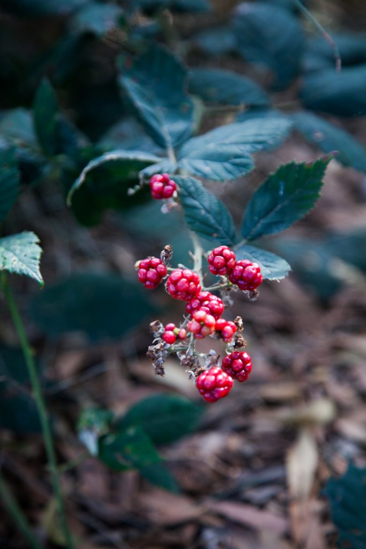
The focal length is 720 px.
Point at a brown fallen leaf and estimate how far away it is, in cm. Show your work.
Location: (249, 516)
Edges: (205, 502), (288, 527)
Apparent size = √((288 - 205)² + (527 - 502)²) = 87 px
Actual size ≈ 4.8 cm
Distance = focal length · actual size / apparent size = 720 · 4.8 / 87 = 39.7 cm
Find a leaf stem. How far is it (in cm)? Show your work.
Location: (197, 255)
Edges: (192, 231), (202, 285)
Apparent size = √((202 - 192)² + (285 - 231)²) = 55 px
Actual size ≈ 2.3 cm
Distance = focal length · actual size / apparent size = 720 · 2.3 / 55 = 30.1 cm
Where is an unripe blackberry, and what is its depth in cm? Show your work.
Location: (214, 384)
Edges: (198, 389), (232, 379)
Apparent size = √((232 - 198)² + (389 - 379)²) = 35 px
Actual size ≈ 1.3 cm
Distance = focal length · actual size / apparent size = 720 · 1.3 / 35 = 26.7 cm
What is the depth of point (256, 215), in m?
0.305
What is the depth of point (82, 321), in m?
0.470
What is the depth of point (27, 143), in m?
0.388
